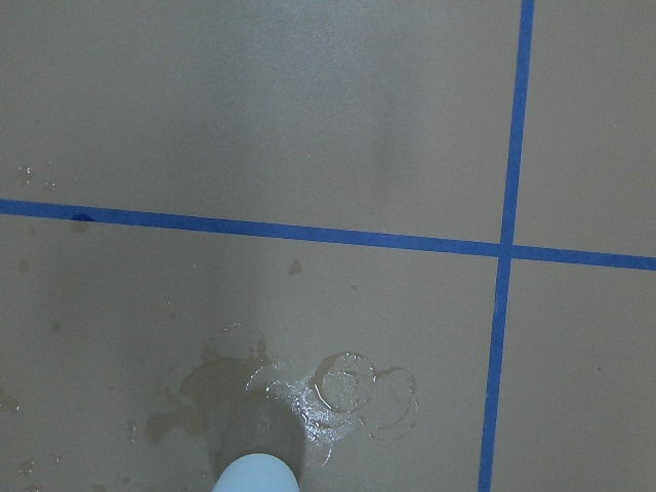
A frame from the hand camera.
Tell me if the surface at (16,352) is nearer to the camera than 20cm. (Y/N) N
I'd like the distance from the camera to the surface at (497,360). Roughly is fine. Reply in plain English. Depth: 35cm.
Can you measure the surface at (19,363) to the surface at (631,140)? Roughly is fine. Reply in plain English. approx 47cm
